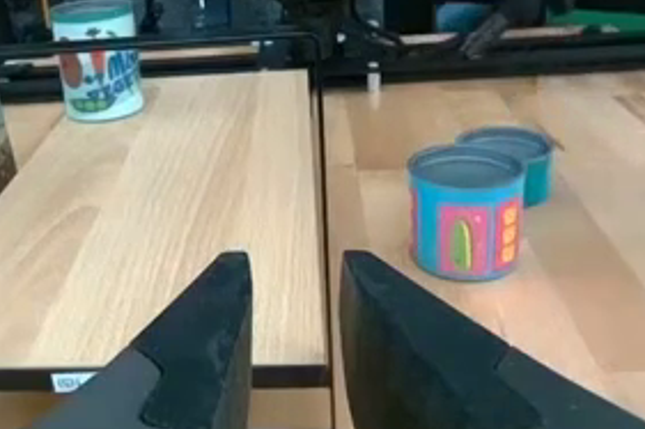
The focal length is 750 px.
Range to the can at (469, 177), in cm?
about 43.4 centimetres
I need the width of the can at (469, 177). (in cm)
about 5.8 centimetres
